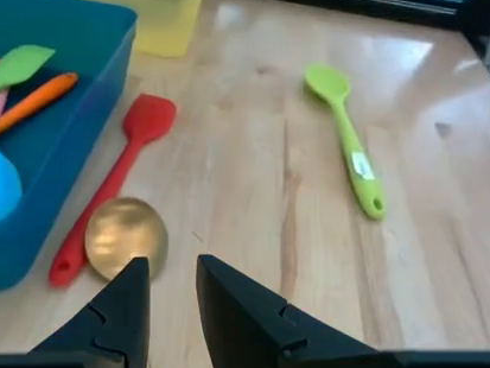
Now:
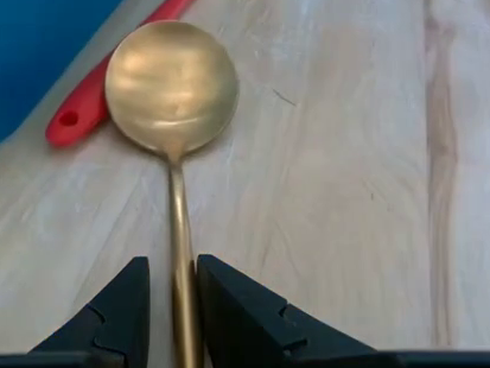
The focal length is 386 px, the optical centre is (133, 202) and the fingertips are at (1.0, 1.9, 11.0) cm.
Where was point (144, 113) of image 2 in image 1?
[111, 260]
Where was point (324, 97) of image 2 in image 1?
[221, 235]
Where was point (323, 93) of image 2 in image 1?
[220, 231]
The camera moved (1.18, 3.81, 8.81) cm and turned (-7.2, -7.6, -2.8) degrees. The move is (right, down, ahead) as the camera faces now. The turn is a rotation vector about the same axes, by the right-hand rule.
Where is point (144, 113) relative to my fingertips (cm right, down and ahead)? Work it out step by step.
Same point in image 1: (111, 260)
Lens distortion: small
Without the rotation = (111, 260) rotated by (7.2, 7.6, 2.8) degrees = (161, 211)
Disparity in y = 211 - 113 = 98 px
Pixels from centre = 211 - 202 = 9 px
Depth = (focal length × move down - pixels from centre × move ahead) / disparity = (386 × 3.81 - 9 × 8.81) / 98 = (1470.66 - 79.29) / 98 = 1391.37 / 98 = 14.2 cm
Right of the camera = (x - centre x) × depth / focal length = (144 - 133) × 14.2 / 386 = 0.4 cm
Down from the camera = (y - centre y) × depth / focal length = (113 - 202) × 14.2 / 386 = -3.3 cm
From the fingertips = (right, down, depth) - fingertips = (0.4, -3.3, 14.2) - (1.0, 1.9, 11.0) = (-0.6, -5.2, 3.2) cm
Between the fingers? no
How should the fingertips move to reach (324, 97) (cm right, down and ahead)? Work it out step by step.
Same point in image 1: (221, 235)
Lens distortion: small
Without the rotation = (221, 235) rotated by (7.2, 7.6, 2.8) degrees = (276, 192)
Disparity in y = 192 - 97 = 95 px
Pixels from centre = 192 - 202 = -10 px
Depth = (focal length × move down - pixels from centre × move ahead) / disparity = (386 × 3.81 - (-10) × 8.81) / 95 = (1470.66 - (-88.1)) / 95 = 1558.76 / 95 = 16.4 cm
Right of the camera = (x - centre x) × depth / focal length = (324 - 133) × 16.4 / 386 = 8.1 cm
Down from the camera = (y - centre y) × depth / focal length = (97 - 202) × 16.4 / 386 = -4.5 cm
From the fingertips = (right, down, depth) - fingertips = (8.1, -4.5, 16.4) - (1.0, 1.9, 11.0) = (7.1, -6.4, 5.4) cm
Between the fingers? no
